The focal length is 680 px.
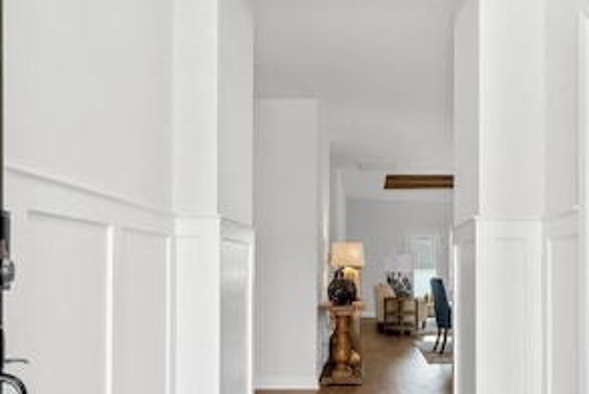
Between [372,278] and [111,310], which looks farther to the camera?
[372,278]

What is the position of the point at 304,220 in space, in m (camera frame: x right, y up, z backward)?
(0.10, -0.21, -5.98)

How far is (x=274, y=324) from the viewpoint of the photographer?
5793mm

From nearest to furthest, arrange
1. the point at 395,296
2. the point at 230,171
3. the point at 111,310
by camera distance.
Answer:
the point at 111,310 → the point at 230,171 → the point at 395,296

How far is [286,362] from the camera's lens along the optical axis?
226 inches

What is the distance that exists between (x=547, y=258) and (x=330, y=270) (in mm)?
5542

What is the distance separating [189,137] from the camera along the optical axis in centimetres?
299

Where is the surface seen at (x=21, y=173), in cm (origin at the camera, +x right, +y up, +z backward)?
(-60, 5, -158)

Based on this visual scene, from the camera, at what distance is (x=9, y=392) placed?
156 centimetres

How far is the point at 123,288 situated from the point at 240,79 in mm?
1544

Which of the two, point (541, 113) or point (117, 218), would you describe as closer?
point (117, 218)

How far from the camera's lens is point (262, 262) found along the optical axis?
5.97 metres

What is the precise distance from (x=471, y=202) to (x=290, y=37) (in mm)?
1897

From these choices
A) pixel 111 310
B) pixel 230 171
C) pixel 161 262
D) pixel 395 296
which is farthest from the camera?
pixel 395 296

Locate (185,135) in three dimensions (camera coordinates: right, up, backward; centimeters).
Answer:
(-45, 25, -299)

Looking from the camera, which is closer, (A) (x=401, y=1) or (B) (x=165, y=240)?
(B) (x=165, y=240)

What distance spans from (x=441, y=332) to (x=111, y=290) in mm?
7724

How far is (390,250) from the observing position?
13681 millimetres

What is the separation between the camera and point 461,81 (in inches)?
131

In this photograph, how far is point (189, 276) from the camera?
2914 millimetres

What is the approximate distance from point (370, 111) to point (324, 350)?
2.57 metres

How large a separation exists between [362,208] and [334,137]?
6604mm

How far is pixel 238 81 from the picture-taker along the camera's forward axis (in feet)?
11.2
